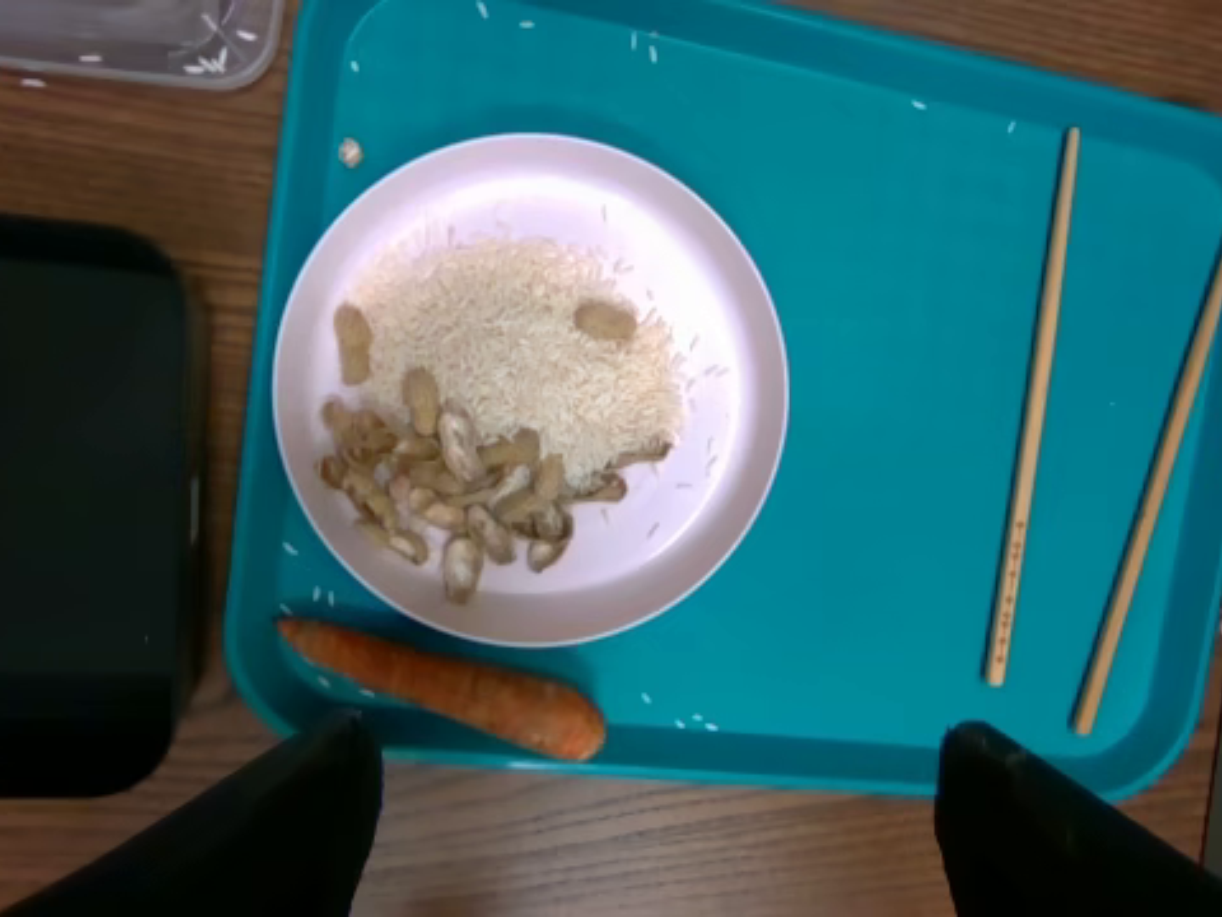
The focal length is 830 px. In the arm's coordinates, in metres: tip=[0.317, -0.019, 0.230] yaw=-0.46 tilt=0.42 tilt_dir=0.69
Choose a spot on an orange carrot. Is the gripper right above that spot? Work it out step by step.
Orange carrot: at (533, 711)
Going straight down, the gripper lands at: (552, 508)
Error right in the picture ≈ -0.007 m
Error up in the picture ≈ -0.074 m
Picture right, in the arm's axes = (cos(yaw), sin(yaw)) = (cos(-0.46), sin(-0.46)) = (0.896, -0.444)
Picture up, in the arm's axes = (-sin(yaw), cos(yaw)) = (0.444, 0.896)
Move = error right × picture right + error up × picture up = -0.007 × (0.896, -0.444) + (-0.074) × (0.444, 0.896) = (-0.039, -0.063) m
Target = tip + move = (0.317, -0.019) + (-0.039, -0.063) = (0.278, -0.082) m
Length of the move = √((-0.039)² + (-0.063)²) = 0.074 m
Lined up (within 0.02 m)? 0.074 ≥ 0.02, so no
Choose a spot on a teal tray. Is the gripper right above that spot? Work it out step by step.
Teal tray: at (866, 141)
Going straight down, the gripper lands at: (552, 508)
Error right in the picture ≈ 0.127 m
Error up in the picture ≈ 0.148 m
Picture right, in the arm's axes = (cos(yaw), sin(yaw)) = (cos(-0.46), sin(-0.46)) = (0.896, -0.444)
Picture up, in the arm's axes = (-sin(yaw), cos(yaw)) = (0.444, 0.896)
Move = error right × picture right + error up × picture up = 0.127 × (0.896, -0.444) + 0.148 × (0.444, 0.896) = (0.180, 0.076) m
Target = tip + move = (0.317, -0.019) + (0.180, 0.076) = (0.497, 0.057) m
Length of the move = √(0.180² + 0.076²) = 0.195 m
Lined up (within 0.02 m)? 0.195 ≥ 0.02, so no
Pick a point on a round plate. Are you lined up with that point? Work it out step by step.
Round plate: at (520, 187)
Going straight down, the gripper lands at: (552, 508)
Error right in the picture ≈ -0.012 m
Error up in the picture ≈ 0.119 m
Picture right, in the arm's axes = (cos(yaw), sin(yaw)) = (cos(-0.46), sin(-0.46)) = (0.896, -0.444)
Picture up, in the arm's axes = (-sin(yaw), cos(yaw)) = (0.444, 0.896)
Move = error right × picture right + error up × picture up = -0.012 × (0.896, -0.444) + 0.119 × (0.444, 0.896) = (0.042, 0.112) m
Target = tip + move = (0.317, -0.019) + (0.042, 0.112) = (0.359, 0.093) m
Length of the move = √(0.042² + 0.112²) = 0.120 m
Lined up (within 0.02 m)? 0.120 ≥ 0.02, so no
